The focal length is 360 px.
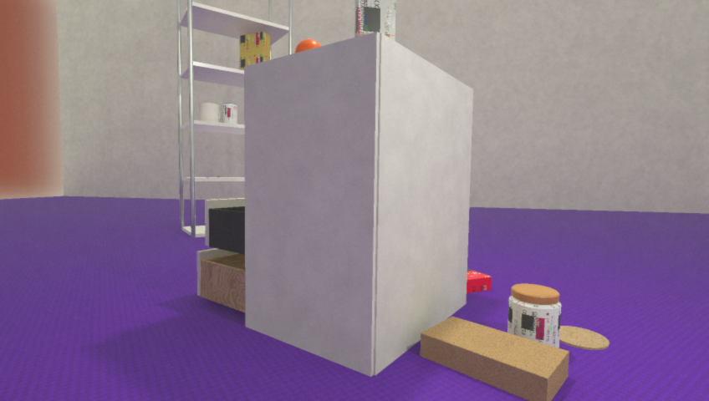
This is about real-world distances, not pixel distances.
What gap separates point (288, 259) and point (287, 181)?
13.7 centimetres

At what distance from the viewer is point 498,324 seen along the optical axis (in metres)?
0.75

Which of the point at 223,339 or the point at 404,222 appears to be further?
the point at 223,339

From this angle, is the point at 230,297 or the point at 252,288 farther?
the point at 230,297

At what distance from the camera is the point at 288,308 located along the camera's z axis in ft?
2.13

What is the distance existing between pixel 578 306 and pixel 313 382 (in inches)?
26.84

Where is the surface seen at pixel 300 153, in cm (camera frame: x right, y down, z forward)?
(-9.1, -8.0, 61.6)

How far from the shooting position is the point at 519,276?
1.13 m

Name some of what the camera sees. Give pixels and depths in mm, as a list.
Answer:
- coaster (583, 338): 683 mm
- jar (535, 313): 610 mm
- box (497, 357): 530 mm

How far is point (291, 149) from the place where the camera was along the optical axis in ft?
2.06

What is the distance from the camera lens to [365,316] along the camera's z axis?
55.1 centimetres

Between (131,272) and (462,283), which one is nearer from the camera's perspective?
(462,283)

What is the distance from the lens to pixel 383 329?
566 millimetres

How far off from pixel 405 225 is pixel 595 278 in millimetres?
849

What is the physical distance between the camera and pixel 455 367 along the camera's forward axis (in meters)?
0.57

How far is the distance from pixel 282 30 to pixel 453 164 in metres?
1.57

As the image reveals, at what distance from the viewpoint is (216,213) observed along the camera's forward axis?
80.6 cm

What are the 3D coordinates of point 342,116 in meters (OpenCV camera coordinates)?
(-0.019, -0.129, 0.560)
